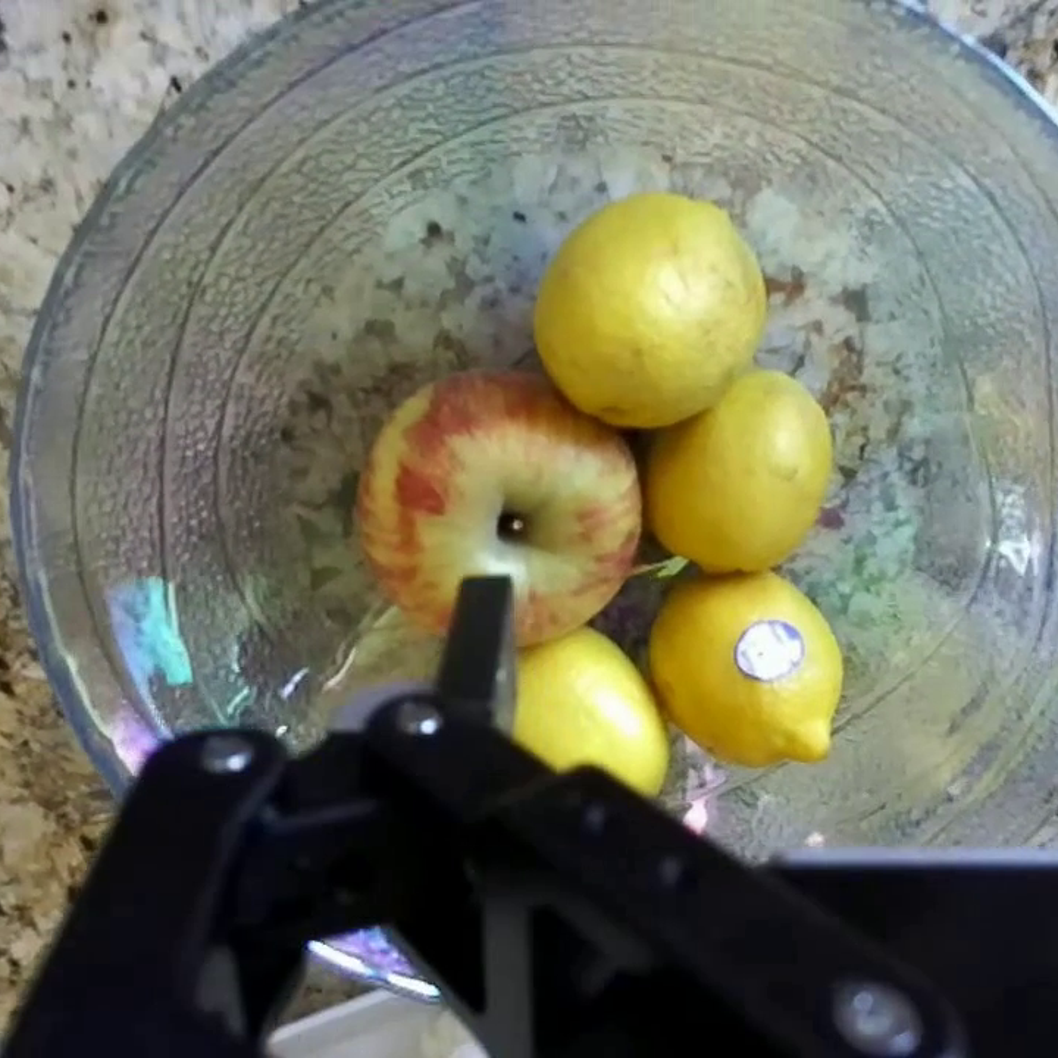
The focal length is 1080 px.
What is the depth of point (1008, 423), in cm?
35.9
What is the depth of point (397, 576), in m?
0.29
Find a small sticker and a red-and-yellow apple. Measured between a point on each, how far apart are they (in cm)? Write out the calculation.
Small sticker: pixel (767, 650), depth ≈ 31.9 cm
Red-and-yellow apple: pixel (495, 492), depth ≈ 29.0 cm
Gap in the image plane ≈ 9.0 cm
Depth gap = 31.9 − 29.0 = 2.9 cm
Distance = √(gap in the image plane² + depth gap²) = √(9.0² + 2.9²) = 9.5 cm
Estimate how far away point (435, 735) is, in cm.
11.2
